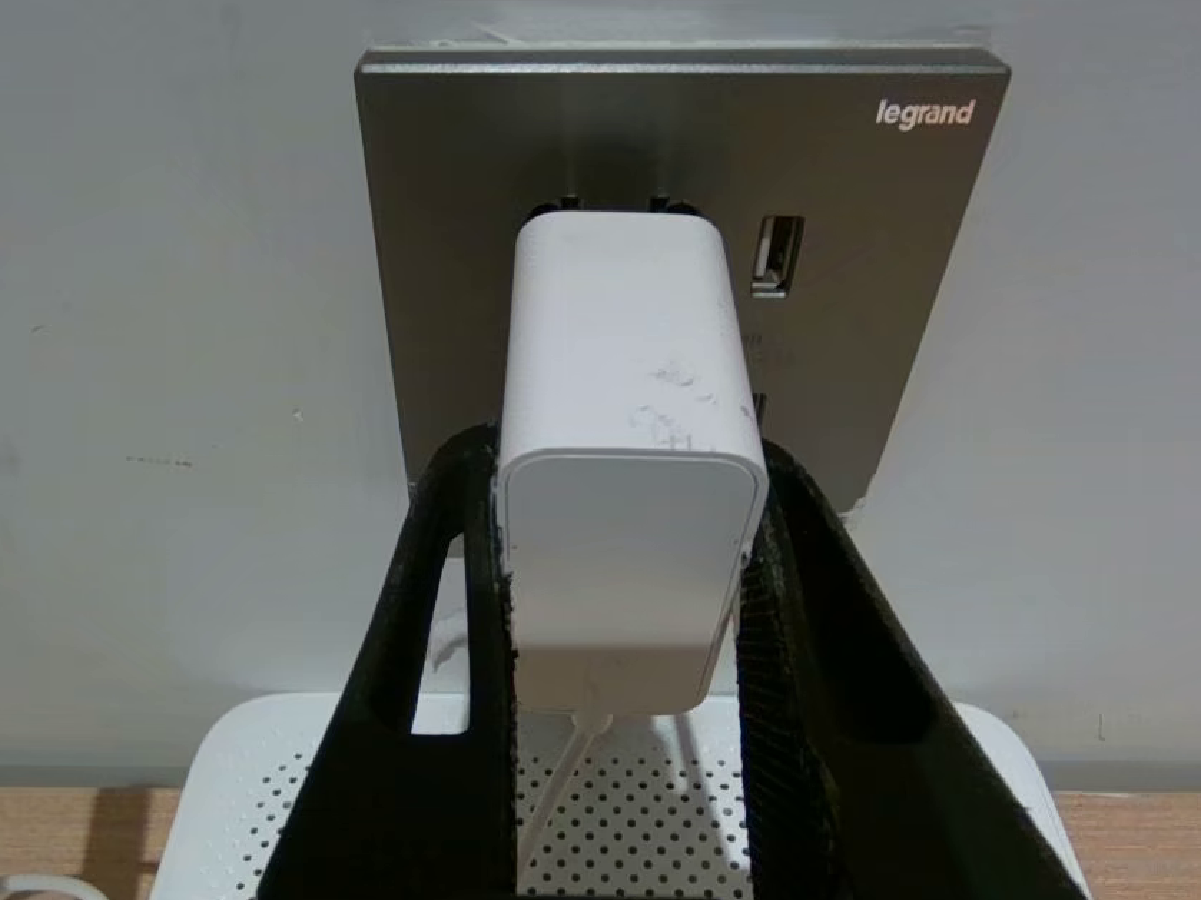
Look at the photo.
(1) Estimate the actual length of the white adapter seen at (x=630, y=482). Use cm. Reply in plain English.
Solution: Along its longest axis, the white adapter seen at (x=630, y=482) measures 7.0 centimetres.
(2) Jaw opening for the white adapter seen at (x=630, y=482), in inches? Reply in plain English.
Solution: The width of the white adapter seen at (x=630, y=482) is 1.1 inches.
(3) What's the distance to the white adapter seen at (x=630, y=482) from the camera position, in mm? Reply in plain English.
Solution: Seen from the camera, the white adapter seen at (x=630, y=482) lies at a depth of 105 millimetres.
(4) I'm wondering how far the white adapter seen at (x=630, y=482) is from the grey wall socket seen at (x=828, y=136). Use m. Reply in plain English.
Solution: distance from the grey wall socket seen at (x=828, y=136) to the white adapter seen at (x=630, y=482) is roughly 0.058 metres
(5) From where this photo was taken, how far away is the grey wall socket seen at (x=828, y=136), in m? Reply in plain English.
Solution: The z-distance from the camera to the grey wall socket seen at (x=828, y=136) is 0.124 metres.
